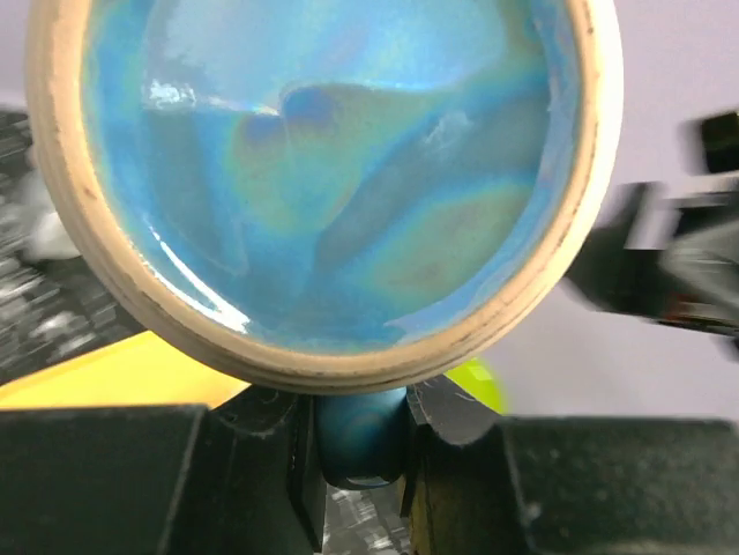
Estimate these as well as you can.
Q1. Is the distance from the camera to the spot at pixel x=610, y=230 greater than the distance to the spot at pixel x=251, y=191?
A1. Yes.

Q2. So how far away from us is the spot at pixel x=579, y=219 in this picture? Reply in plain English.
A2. It's 0.074 metres away.

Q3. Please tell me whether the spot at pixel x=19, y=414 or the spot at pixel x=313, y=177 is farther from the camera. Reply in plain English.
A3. The spot at pixel x=313, y=177 is farther.

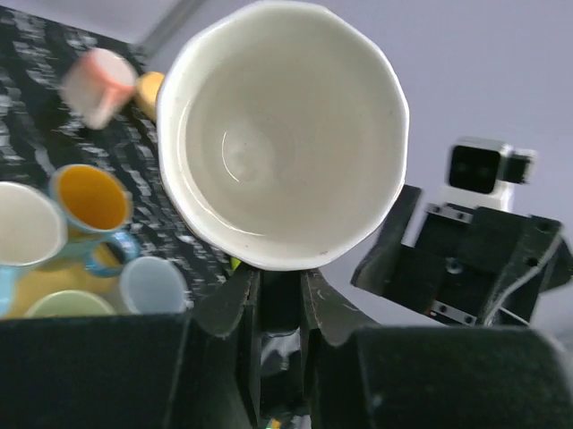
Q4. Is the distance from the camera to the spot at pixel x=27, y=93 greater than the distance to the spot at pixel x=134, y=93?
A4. No.

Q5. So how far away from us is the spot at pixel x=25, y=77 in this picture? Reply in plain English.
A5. It's 0.527 metres away.

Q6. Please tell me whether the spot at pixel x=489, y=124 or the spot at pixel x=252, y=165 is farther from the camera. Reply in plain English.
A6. The spot at pixel x=489, y=124 is farther.

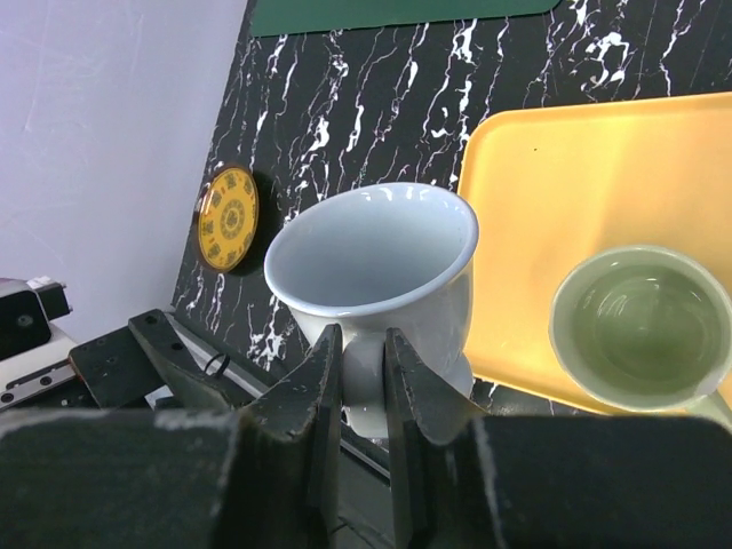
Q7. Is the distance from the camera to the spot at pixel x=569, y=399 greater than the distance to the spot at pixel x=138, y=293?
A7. No.

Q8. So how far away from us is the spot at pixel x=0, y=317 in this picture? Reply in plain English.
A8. It's 0.268 metres away.

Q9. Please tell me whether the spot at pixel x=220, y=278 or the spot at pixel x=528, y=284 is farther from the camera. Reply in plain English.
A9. The spot at pixel x=220, y=278 is farther.

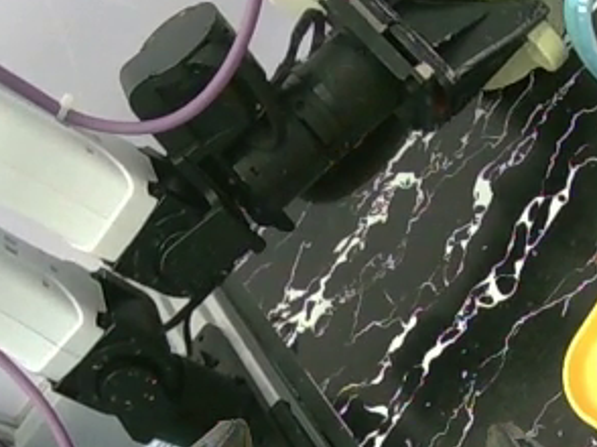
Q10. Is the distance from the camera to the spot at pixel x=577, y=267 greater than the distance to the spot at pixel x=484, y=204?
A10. No.

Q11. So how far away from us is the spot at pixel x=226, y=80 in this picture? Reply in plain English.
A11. It's 0.422 metres away.

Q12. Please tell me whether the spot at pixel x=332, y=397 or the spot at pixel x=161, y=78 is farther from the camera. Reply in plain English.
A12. The spot at pixel x=332, y=397 is farther.

